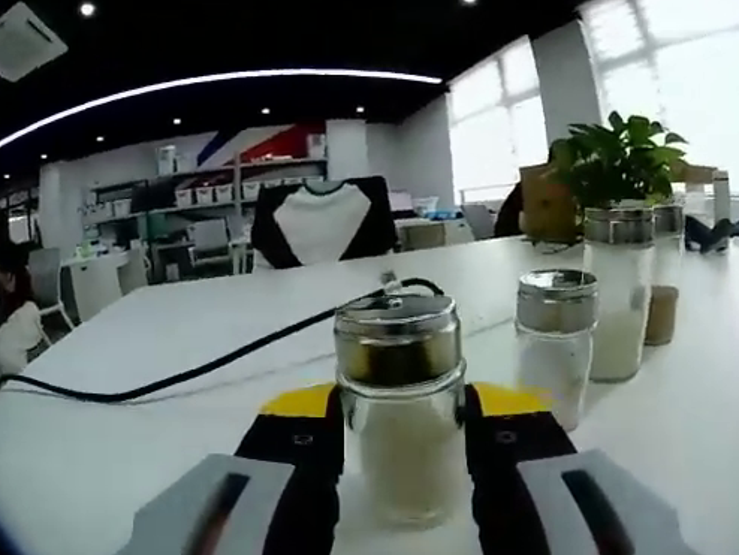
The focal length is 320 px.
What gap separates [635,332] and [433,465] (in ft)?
0.55

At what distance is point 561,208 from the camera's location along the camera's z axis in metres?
0.76

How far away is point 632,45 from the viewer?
1.23m

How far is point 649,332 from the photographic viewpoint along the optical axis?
0.19 metres

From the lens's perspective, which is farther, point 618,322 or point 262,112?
point 262,112

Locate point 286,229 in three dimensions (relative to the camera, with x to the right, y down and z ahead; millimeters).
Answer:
(-266, -147, 968)

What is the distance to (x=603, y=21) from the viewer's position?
53.36 inches

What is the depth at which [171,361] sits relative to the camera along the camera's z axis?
0.28 metres

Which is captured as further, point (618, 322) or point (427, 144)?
point (427, 144)

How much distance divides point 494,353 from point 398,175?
17.354 ft

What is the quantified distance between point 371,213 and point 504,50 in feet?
10.17

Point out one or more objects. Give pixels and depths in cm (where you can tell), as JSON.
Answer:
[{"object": "black cable", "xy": [172, 379]}, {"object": "potted plant", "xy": [615, 162], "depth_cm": 54.1}, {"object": "seasoning bottle", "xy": [400, 407], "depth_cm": 9.0}, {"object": "taller jar", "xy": [620, 286], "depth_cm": 15.2}, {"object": "brown filling", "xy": [661, 316], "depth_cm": 17.9}]

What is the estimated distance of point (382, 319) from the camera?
3.70 inches

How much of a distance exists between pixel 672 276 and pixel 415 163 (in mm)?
5085

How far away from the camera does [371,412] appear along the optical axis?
0.09 metres

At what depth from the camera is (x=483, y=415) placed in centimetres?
8.4

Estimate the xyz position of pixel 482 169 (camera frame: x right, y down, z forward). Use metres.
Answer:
(1.342, -1.284, 3.435)

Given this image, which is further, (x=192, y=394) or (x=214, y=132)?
(x=214, y=132)
